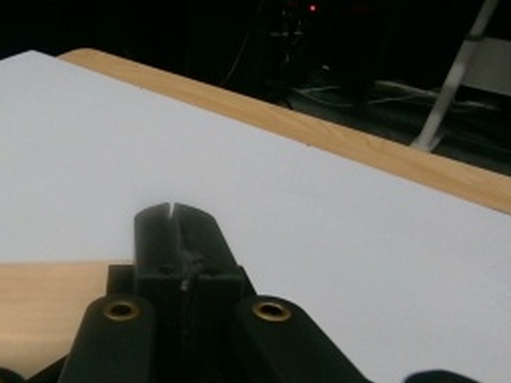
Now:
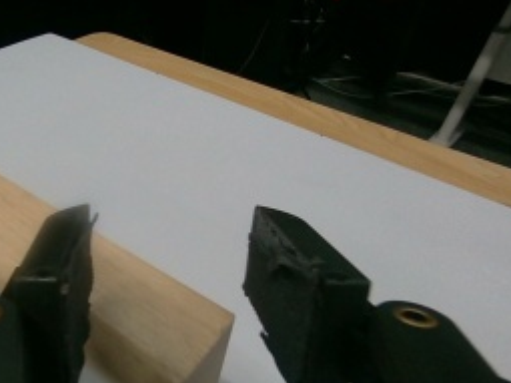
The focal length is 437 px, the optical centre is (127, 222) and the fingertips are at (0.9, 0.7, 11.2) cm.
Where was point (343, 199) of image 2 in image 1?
[333, 209]
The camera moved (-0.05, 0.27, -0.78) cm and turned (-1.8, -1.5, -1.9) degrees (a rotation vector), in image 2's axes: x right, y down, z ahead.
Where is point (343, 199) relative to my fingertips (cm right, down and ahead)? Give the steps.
In image 1: (333, 209)
Lens distortion: small
With the camera's turn undone = (333, 209) rotated by (1.8, 1.5, 1.9) degrees = (348, 202)
Shift in x = 348 - 343 = 5 px, too small to triangulate
Depth ≈ 32.9 cm
Right of the camera = (x - centre x) · depth / focal length = (343 - 127) · 32.9 / 437 = 16.3 cm
Down from the camera = (y - centre y) · depth / focal length = (199 - 222) · 32.9 / 437 = -1.7 cm
Offset = (right, down, depth) - fingertips = (16.3, -1.7, 32.9) - (0.9, 0.7, 11.2) = (15.4, -2.4, 21.7) cm
Would the fingertips close on that exact spot? no
